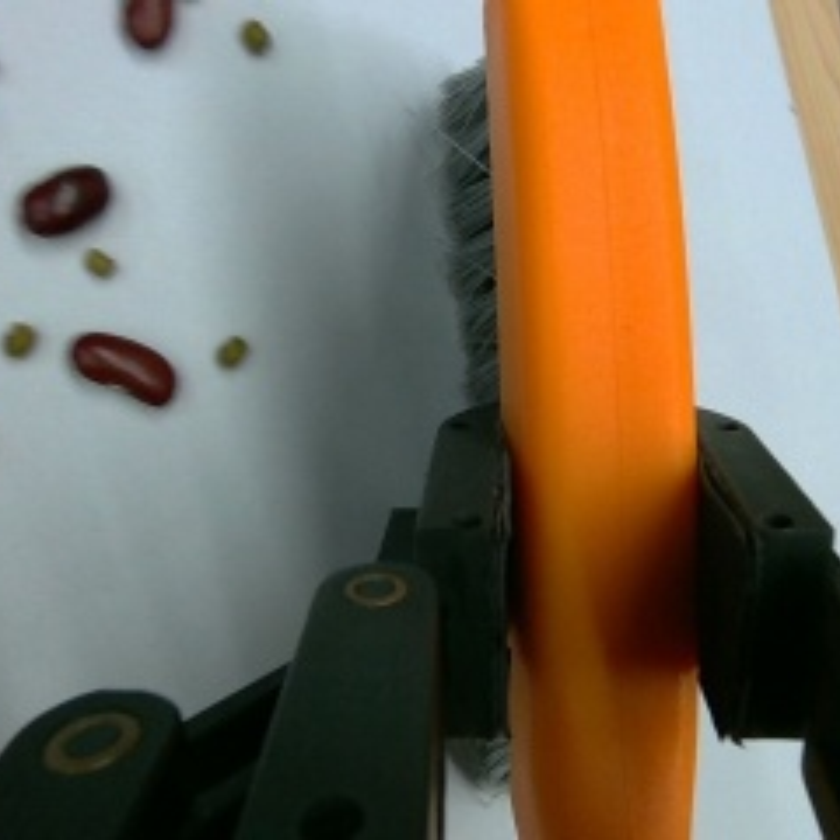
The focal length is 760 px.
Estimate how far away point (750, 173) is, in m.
0.23
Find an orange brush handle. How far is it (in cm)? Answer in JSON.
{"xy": [589, 253], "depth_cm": 8.2}
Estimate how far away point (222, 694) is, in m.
0.12
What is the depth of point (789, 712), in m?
0.08
